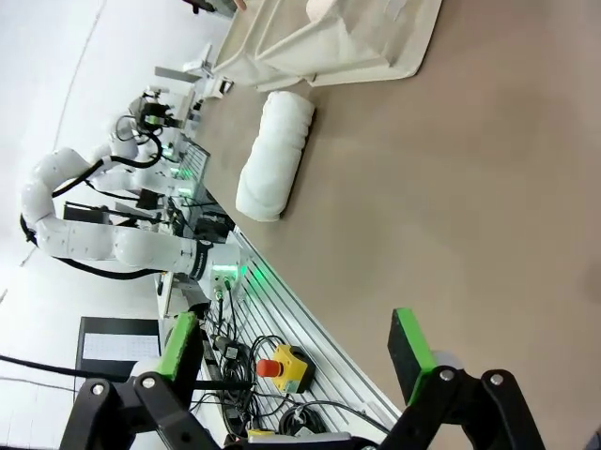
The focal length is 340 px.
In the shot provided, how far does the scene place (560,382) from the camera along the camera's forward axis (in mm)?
169

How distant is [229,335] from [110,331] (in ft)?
1.84

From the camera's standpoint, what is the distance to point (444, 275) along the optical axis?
280 millimetres

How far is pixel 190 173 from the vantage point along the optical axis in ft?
7.47

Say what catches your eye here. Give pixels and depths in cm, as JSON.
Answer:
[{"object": "yellow emergency-stop box", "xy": [283, 361], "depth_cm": 64.0}, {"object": "white towel", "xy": [275, 154], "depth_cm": 51.3}]

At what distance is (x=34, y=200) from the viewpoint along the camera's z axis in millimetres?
724

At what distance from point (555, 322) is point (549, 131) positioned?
14.6cm

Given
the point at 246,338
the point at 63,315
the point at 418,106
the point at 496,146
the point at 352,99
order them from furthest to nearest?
the point at 63,315, the point at 246,338, the point at 352,99, the point at 418,106, the point at 496,146

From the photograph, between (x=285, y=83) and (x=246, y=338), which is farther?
(x=246, y=338)

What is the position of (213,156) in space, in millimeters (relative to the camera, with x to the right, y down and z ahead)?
(-295, -255, 1099)

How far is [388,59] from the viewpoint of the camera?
0.34m

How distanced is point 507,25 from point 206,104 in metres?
2.75

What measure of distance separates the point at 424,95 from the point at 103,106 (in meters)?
4.86

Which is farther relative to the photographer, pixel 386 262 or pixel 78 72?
pixel 78 72

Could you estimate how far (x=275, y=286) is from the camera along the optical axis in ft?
2.81

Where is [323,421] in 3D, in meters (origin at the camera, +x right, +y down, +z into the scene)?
(0.041, 0.352, 0.564)

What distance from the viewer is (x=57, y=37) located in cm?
333.7

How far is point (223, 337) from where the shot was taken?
0.99m
